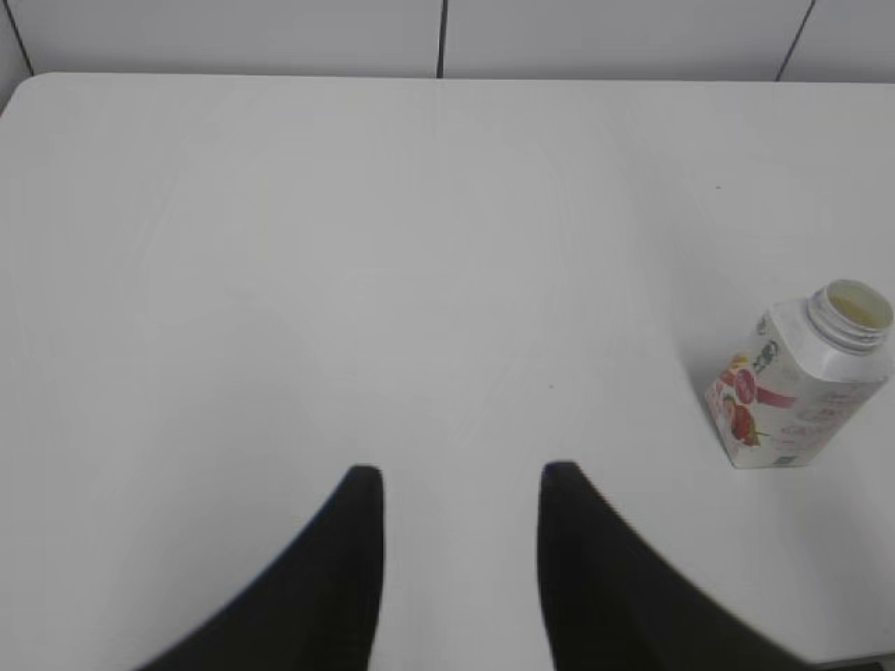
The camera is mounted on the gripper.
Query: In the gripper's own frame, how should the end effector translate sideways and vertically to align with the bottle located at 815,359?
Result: right: 18.3 cm and down: 7.3 cm
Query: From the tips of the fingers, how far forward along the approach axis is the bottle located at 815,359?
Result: 22.2 cm
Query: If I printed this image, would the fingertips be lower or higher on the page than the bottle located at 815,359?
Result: lower
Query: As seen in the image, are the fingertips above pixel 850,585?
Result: yes
